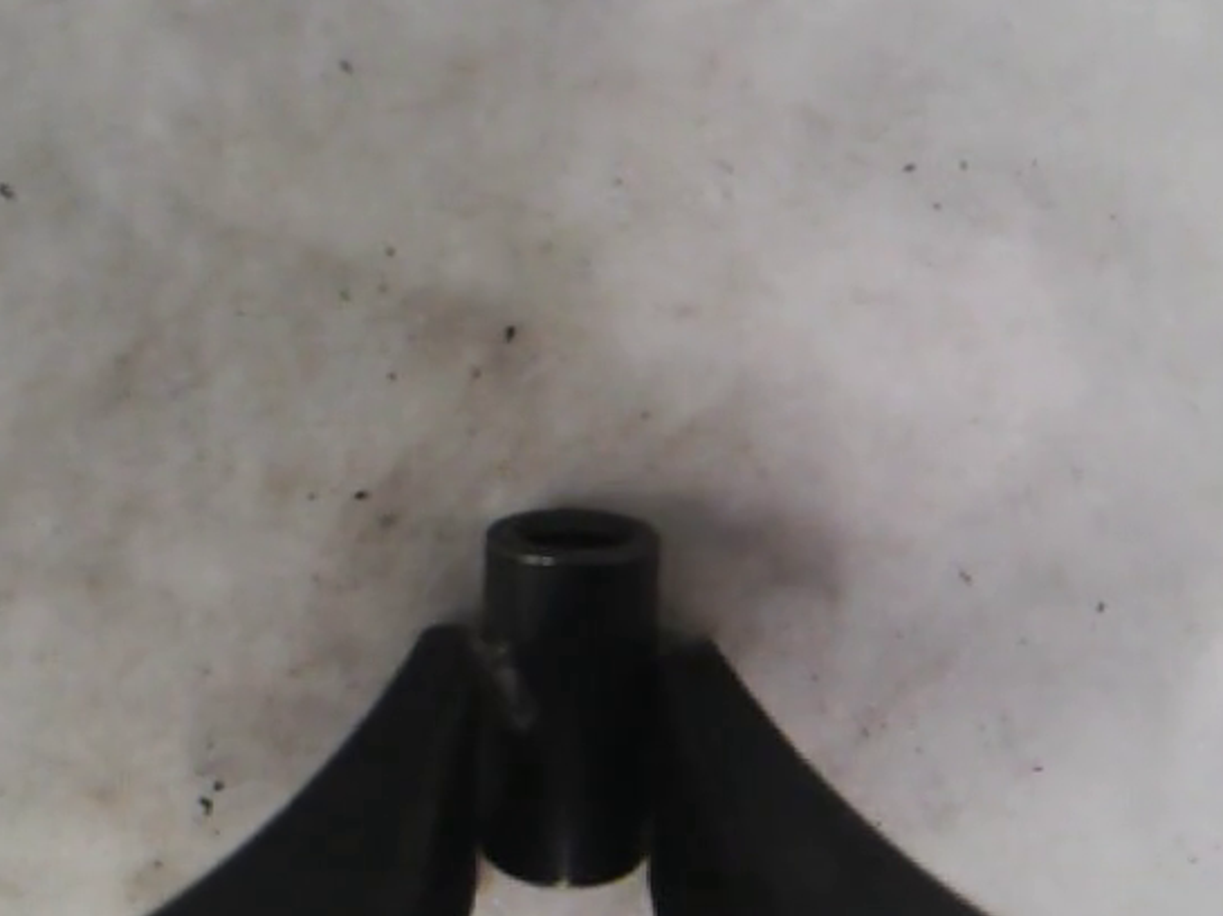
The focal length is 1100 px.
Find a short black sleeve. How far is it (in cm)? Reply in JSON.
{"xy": [571, 746], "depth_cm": 10.3}
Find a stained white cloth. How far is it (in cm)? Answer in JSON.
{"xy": [274, 236], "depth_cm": 11.4}
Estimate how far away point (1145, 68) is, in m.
0.117
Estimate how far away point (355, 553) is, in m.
0.121
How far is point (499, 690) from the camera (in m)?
0.105
